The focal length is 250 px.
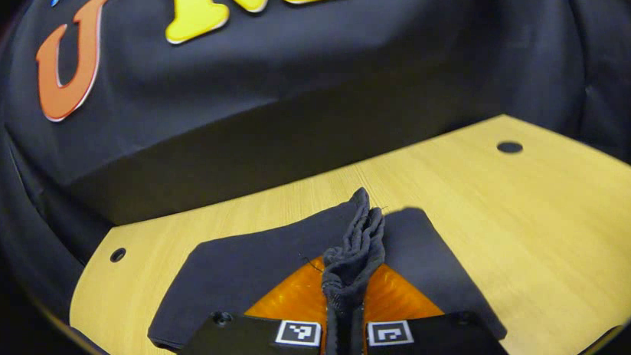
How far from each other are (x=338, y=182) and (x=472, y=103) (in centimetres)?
34.7

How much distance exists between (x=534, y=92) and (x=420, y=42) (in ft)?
1.33

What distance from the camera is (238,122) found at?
1.225 feet

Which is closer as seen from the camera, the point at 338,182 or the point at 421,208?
the point at 421,208

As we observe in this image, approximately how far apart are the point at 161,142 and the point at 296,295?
391mm

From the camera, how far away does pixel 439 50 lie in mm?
348

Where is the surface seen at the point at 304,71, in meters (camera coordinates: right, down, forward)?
(-0.021, -0.181, 0.342)

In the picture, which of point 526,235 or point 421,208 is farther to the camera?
point 421,208

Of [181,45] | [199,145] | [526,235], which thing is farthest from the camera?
[199,145]

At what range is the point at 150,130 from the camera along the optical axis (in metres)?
0.35

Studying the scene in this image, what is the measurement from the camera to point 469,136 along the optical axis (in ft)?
1.35

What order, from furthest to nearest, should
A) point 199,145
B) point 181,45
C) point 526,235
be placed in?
point 199,145
point 181,45
point 526,235

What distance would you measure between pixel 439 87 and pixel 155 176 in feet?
1.92

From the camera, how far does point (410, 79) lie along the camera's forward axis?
377mm

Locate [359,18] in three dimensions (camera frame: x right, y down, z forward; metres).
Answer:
(0.059, -0.279, 0.302)

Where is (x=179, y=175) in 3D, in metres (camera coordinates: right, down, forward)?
(-0.259, 0.002, 0.416)

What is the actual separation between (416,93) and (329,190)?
0.837ft

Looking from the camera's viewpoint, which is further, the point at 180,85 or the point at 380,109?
the point at 380,109

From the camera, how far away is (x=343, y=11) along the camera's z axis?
292 mm

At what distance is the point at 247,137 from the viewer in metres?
0.39

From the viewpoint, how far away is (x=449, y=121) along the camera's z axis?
1.452 ft

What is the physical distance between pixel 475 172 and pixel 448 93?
0.21 m

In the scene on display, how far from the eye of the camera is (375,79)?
36.8 centimetres
